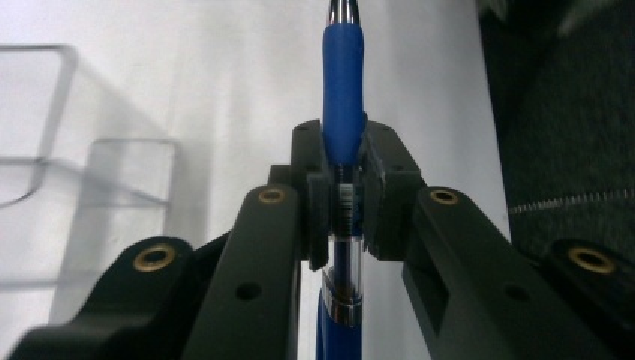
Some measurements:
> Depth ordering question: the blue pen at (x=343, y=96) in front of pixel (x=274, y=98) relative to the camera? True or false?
True.
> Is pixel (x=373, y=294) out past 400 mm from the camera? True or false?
False.
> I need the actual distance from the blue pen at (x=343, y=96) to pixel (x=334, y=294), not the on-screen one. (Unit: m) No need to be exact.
0.06 m.
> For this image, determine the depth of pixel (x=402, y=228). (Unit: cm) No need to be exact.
9 cm.
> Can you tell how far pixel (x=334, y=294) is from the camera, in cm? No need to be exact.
10 cm.
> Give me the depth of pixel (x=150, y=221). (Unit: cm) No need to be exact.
19 cm.
